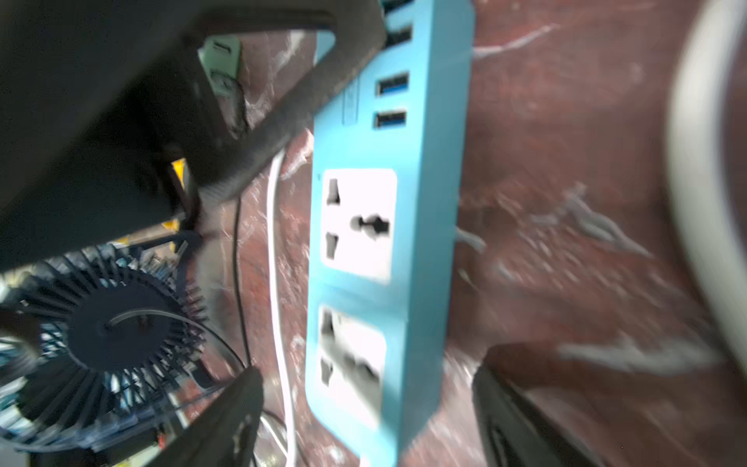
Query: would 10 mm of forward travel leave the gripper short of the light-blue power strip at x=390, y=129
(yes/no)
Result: Yes.
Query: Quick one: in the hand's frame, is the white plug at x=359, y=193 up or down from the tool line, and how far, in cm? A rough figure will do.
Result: up by 6
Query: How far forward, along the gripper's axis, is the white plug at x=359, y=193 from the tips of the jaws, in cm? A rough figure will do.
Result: 2
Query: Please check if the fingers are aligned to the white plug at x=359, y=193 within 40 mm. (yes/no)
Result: No.
